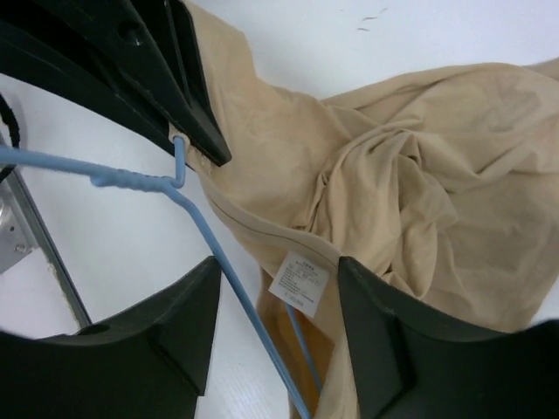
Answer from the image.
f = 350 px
Seen from the camera, point <378, 245> lies at a depth of 11.9 inches.
The distance between the lens and point <88, 298> is 15.8 inches.
Out of point <203, 173> and point <113, 137>, closest to the camera is point <203, 173>.
